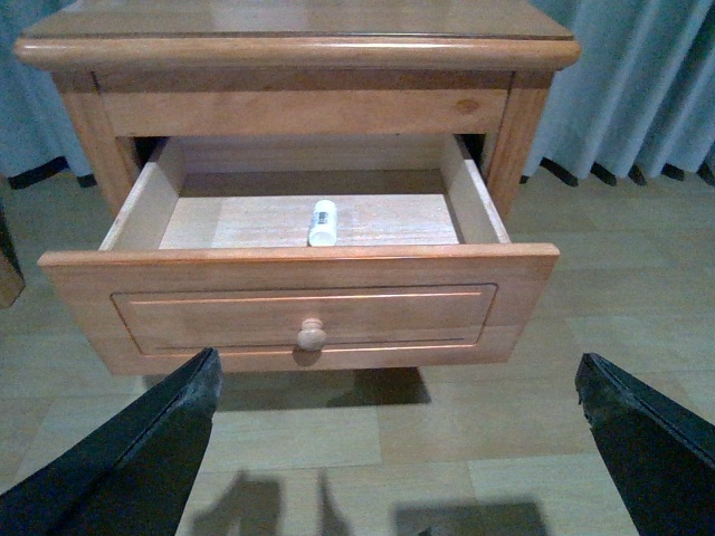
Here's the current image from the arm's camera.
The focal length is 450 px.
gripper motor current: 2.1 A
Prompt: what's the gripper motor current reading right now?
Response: 2.1 A

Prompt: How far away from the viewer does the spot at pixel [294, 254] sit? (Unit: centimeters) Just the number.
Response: 31.0

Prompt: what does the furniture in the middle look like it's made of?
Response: wood

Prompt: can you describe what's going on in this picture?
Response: a piece of furniture stands on a pale tiled or plank-look floor with its drawer pulled open, and a small white cylindrical item lies inside. blue curtains hang behind it. two dark gripper fingers poke in from the bottom corners.

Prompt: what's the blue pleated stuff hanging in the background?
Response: curtains

